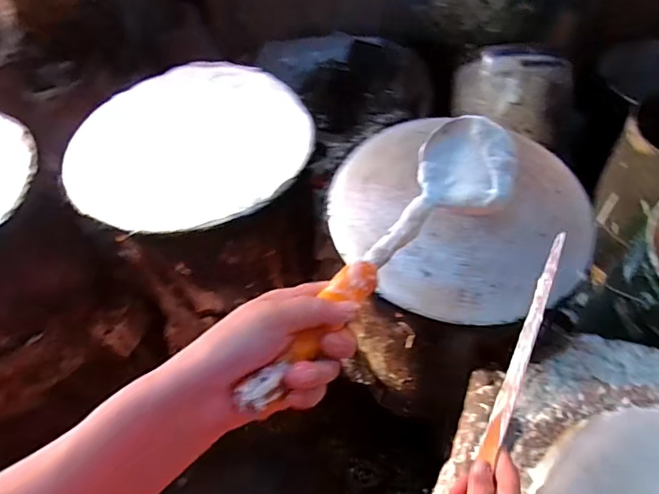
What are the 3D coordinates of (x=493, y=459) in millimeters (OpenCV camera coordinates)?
(159, 206, 458)

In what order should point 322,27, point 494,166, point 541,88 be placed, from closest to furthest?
point 494,166 → point 541,88 → point 322,27

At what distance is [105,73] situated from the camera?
1170 millimetres

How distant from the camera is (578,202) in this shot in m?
0.698

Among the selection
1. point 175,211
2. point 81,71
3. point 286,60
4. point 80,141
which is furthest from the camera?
point 286,60

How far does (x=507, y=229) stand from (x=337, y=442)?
0.949 metres

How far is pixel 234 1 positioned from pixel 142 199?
0.853 metres

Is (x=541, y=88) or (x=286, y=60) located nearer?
(x=541, y=88)

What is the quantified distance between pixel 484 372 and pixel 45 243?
0.766 meters

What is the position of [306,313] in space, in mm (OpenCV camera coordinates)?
(-14, 43, 313)

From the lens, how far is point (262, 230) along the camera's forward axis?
31.06 inches

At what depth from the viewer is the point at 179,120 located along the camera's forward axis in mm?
894

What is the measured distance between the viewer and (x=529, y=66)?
40.00 inches

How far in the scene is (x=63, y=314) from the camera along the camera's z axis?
97.2cm

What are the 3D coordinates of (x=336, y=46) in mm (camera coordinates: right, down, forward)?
(19, -515, 1251)

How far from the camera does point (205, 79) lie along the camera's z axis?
93.0cm

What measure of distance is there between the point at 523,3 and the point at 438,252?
66.0 centimetres

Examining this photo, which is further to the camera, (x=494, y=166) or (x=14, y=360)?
(x=14, y=360)

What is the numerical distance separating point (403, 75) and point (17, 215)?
88.2cm

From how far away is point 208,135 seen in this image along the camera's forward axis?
2.844ft

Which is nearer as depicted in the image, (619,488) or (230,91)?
(619,488)

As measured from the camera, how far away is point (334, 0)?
141.2cm

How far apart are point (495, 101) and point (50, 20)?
1091 millimetres
